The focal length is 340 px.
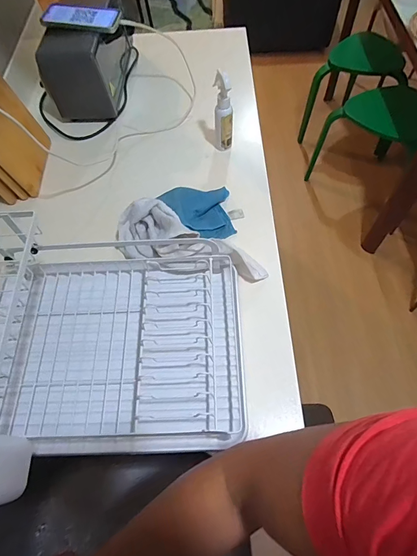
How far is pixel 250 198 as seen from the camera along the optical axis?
0.70 meters

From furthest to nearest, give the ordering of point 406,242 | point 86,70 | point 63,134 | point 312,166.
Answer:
point 312,166, point 406,242, point 63,134, point 86,70

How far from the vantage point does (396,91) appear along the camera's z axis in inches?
62.02

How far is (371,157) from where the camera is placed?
1859mm

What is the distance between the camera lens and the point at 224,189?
2.289ft

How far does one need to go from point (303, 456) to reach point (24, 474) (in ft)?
1.07

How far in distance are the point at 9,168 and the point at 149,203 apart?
0.29 meters

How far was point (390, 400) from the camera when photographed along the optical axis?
4.284ft

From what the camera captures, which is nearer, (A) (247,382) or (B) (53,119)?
(A) (247,382)

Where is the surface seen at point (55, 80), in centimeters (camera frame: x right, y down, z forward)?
(-33.3, -42.8, 73.4)

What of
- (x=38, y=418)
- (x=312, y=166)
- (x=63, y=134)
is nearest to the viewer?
(x=38, y=418)

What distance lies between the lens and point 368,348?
4.554 ft

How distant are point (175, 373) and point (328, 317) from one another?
1.07 m

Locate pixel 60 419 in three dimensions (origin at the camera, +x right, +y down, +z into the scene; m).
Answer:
(-0.220, 0.210, 0.504)

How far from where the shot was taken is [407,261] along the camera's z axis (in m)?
1.50

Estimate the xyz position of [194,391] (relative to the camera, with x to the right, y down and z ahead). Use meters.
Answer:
(-0.021, 0.173, 0.520)

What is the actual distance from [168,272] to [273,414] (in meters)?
0.28

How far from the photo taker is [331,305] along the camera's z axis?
1456mm

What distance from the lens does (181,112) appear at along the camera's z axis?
0.84 meters

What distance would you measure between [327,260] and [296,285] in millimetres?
192

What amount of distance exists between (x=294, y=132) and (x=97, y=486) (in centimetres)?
187.7

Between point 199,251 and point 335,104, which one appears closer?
point 199,251

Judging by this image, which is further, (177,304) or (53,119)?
(53,119)
